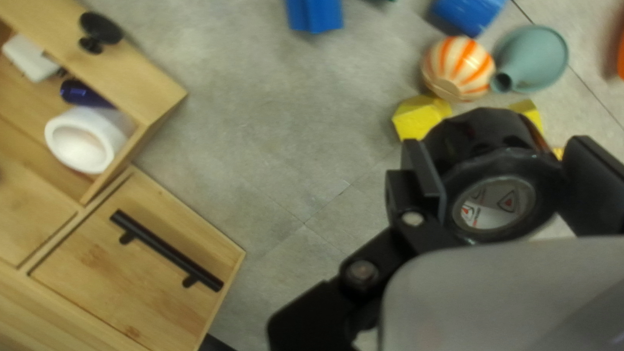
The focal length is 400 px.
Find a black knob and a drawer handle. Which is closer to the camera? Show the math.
Black knob: at (104, 33), depth ≈ 31.6 cm
Drawer handle: at (136, 231), depth ≈ 37.7 cm
Compare the depths: 31.6 < 37.7
Closer: black knob
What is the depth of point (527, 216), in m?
0.15
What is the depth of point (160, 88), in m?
0.36
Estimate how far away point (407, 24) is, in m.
0.32
